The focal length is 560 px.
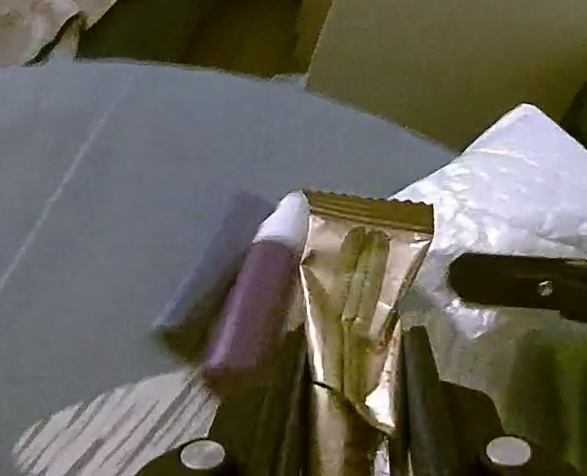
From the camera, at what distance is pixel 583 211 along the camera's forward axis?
0.196 metres

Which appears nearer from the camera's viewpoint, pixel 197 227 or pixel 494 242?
pixel 494 242

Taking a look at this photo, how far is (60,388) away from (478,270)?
5.96 inches

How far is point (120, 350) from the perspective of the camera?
0.199m

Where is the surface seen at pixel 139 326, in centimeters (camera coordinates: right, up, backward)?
(-5.9, -3.4, -20.8)

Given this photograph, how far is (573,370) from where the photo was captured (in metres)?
0.245

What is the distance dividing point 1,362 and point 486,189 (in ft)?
0.646

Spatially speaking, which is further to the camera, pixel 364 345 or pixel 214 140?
pixel 214 140

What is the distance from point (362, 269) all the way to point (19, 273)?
14.7 centimetres

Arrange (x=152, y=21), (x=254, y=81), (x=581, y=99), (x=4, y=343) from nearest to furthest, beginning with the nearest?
(x=4, y=343)
(x=254, y=81)
(x=581, y=99)
(x=152, y=21)

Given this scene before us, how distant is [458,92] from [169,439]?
0.663 metres

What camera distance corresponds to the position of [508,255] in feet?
0.622

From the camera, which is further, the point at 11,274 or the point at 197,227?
the point at 197,227

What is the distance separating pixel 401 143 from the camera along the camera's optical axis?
1.115ft

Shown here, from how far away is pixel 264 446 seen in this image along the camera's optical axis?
0.287 feet

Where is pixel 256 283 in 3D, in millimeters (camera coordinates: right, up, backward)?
(-14, -17, -210)

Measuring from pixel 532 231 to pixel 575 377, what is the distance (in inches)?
3.72

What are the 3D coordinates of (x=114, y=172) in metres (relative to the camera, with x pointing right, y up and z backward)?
(-0.084, 0.030, -0.255)

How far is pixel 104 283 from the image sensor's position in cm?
21.5

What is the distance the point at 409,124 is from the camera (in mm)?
774

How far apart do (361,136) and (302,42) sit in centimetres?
117.8

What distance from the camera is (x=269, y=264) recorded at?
0.711ft

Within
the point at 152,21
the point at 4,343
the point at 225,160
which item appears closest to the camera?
the point at 4,343
